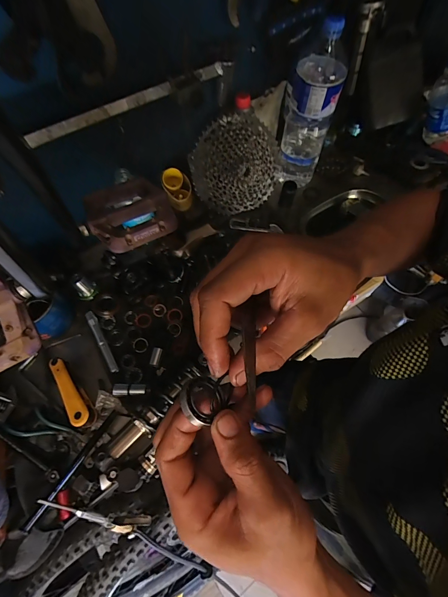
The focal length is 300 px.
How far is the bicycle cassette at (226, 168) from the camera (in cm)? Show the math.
Edge pixels: (235, 110), (234, 215)
Real size ~ 22.0 cm
Size in pixels = sqrt((235 - 234)**2 + (215 - 110)**2) = 105 px
Depth = focal length * real size / size in pixels = 300 * 22.0 / 105 = 62.9 cm
